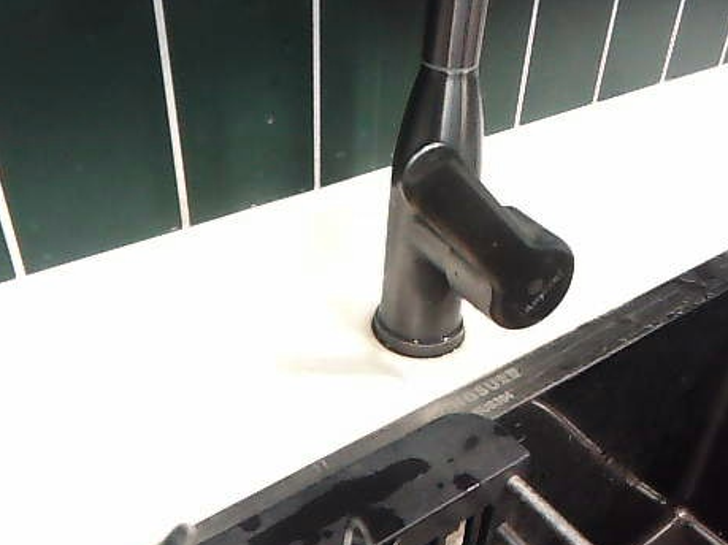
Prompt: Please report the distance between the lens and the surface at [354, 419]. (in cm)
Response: 32.5 cm

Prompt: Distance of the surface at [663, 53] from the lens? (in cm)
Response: 53.3 cm

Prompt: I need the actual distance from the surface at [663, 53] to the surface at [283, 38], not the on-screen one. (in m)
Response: 0.328 m

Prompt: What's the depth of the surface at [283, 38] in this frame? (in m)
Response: 0.334 m

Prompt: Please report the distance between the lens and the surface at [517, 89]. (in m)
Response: 0.454 m

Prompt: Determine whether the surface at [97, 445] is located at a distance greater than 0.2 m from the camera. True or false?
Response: true

